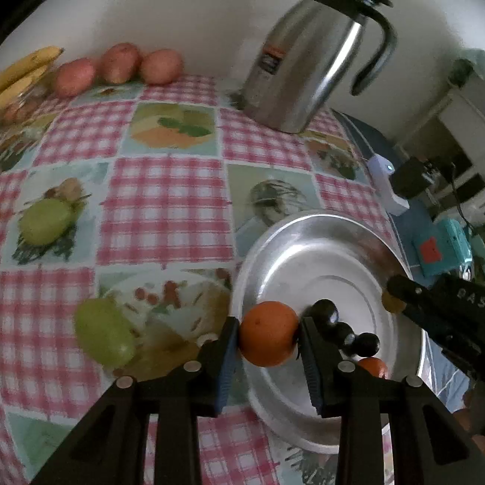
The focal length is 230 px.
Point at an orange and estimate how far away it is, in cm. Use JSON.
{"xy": [269, 327], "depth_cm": 11.2}
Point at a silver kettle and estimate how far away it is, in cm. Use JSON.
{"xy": [294, 76], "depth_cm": 22.4}
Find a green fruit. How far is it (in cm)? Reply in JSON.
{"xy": [103, 334], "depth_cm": 11.3}
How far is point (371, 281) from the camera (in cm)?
25.3
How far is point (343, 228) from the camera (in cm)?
23.4
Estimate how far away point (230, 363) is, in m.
0.09
